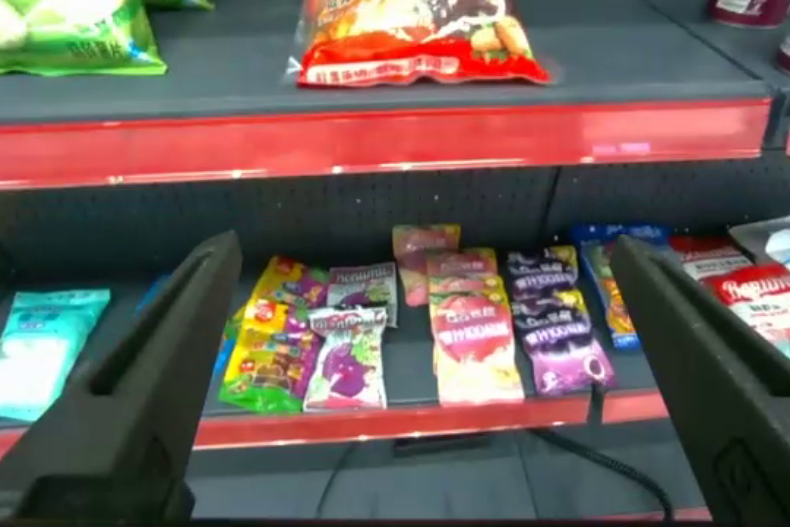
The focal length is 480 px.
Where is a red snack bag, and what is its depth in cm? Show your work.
Pixel: (379, 41)
Endpoints: (305, 43), (528, 43)
Size in the image = 528 - 305 = 223 px
Physical size ~ 15.5 cm
Depth = focal length * physical size / size in the image = 480 * 15.5 / 223 = 33.4 cm
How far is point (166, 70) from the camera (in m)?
0.353
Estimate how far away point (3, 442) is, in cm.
57.1
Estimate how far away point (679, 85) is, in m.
0.333
